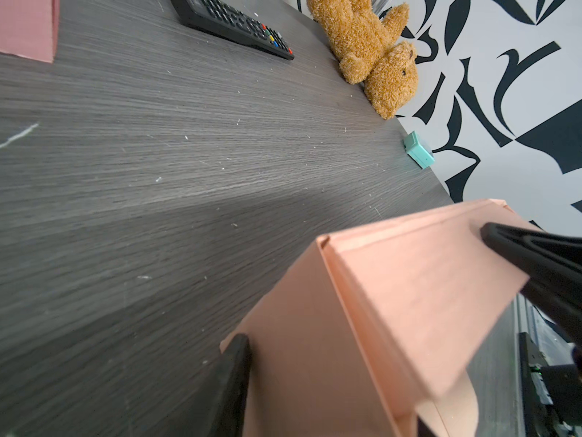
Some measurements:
Quick one, camera's view: which side of the black remote is closer to the gripper, left or right?
right
Should a stitched panorama frame go on the right or left edge to reveal more space on the black remote's side of the gripper?
left
